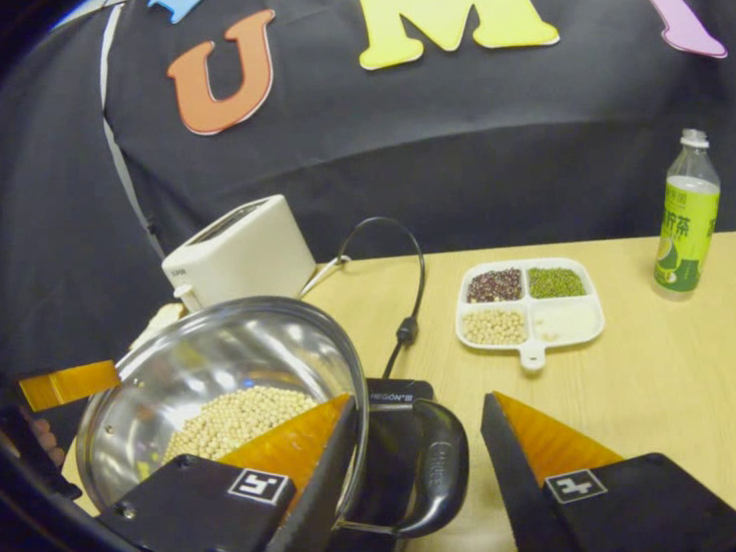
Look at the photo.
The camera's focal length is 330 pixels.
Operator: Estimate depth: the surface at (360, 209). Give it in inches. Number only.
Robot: 24.5
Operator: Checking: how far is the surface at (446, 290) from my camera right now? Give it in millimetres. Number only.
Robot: 402
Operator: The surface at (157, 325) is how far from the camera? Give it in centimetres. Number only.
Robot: 43.7
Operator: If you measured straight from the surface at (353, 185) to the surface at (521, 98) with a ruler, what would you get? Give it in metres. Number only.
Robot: 0.361
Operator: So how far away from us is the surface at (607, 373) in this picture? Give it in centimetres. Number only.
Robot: 21.6
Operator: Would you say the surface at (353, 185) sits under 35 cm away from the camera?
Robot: Nope.
